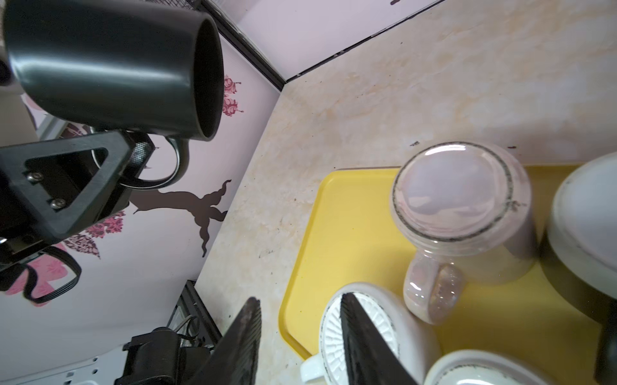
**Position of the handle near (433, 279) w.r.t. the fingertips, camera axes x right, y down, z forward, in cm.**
(9.7, 1.5, 6.0)

